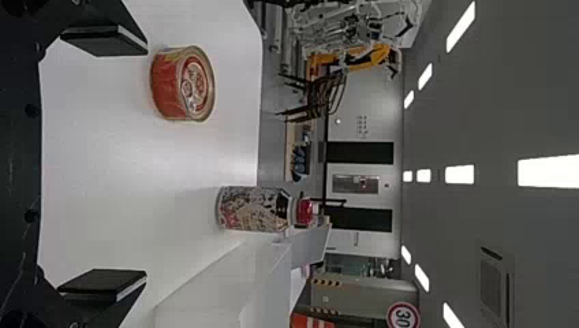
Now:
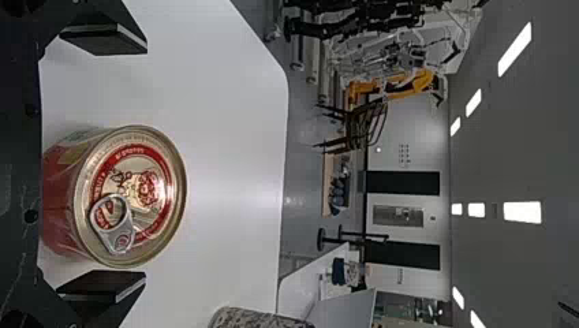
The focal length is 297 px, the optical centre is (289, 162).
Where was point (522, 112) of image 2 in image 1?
[464, 86]
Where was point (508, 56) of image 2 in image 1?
[455, 33]
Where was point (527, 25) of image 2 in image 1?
[472, 4]
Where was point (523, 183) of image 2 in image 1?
[462, 150]
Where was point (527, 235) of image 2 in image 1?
[464, 195]
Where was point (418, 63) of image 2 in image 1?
[375, 36]
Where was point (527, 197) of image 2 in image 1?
[464, 161]
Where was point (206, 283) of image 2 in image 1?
[216, 164]
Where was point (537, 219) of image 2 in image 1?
[470, 180]
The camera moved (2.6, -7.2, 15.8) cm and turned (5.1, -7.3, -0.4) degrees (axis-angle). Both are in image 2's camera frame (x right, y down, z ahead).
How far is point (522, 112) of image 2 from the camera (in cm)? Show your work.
Match in image 1: (464, 86)
Lens distortion: small
With the camera's turn undone = (464, 86) rotated by (-5.1, 7.3, 0.4) degrees = (516, 110)
Disparity in x = 516 − 522 = -6 px, too small to triangulate
Estimated depth ≈ 416.0 cm
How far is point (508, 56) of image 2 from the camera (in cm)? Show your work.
Match in image 1: (455, 33)
Lens distortion: small
With the camera's turn undone = (455, 33) rotated by (-5.1, 7.3, 0.4) degrees = (502, 55)
Disparity in x = 502 − 508 = -6 px, too small to triangulate
Estimated depth ≈ 457.0 cm
